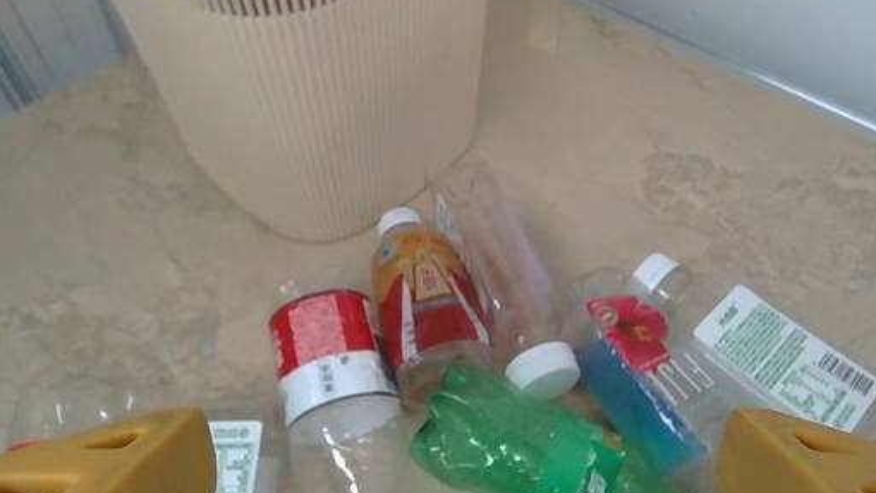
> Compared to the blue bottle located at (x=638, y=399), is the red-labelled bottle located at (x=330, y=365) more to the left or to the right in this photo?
left
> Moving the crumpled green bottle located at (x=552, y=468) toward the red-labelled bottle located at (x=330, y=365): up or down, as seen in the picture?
up
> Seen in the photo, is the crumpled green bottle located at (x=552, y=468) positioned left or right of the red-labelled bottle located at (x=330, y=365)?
right
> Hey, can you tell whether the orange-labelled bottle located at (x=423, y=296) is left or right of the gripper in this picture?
left
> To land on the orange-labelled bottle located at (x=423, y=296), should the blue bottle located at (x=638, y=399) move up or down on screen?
up
